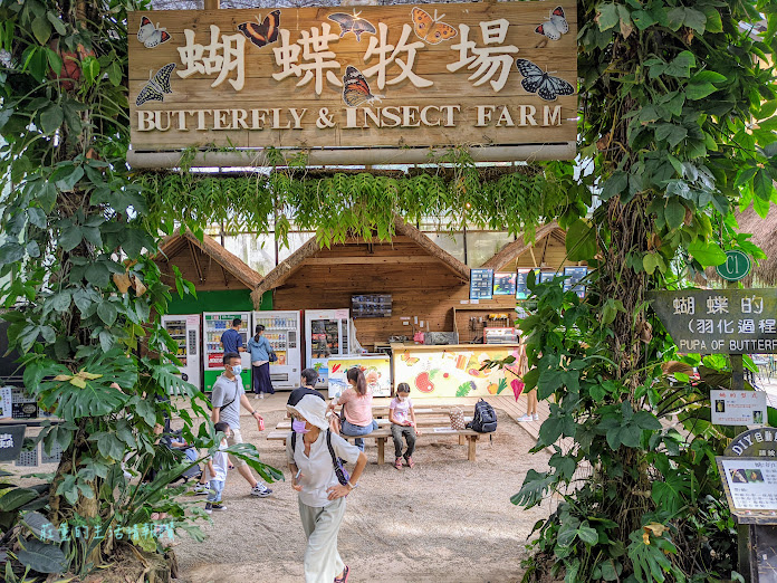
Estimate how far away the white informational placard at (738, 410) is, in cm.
313.5
